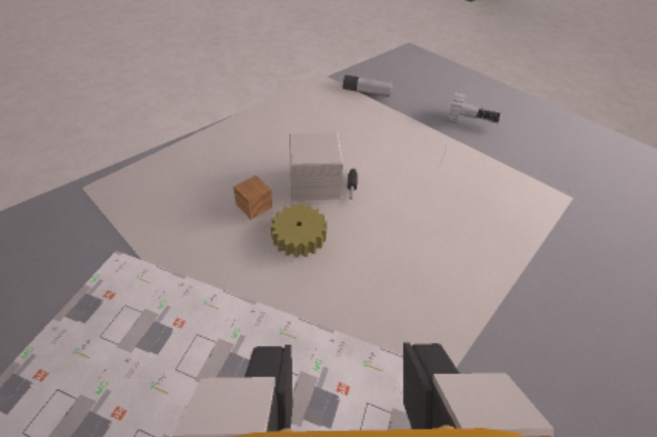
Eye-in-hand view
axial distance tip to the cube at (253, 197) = 0.244 metres.
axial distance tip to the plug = 0.287 metres.
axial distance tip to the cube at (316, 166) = 0.249 metres.
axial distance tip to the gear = 0.227 metres.
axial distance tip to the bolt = 0.379 metres.
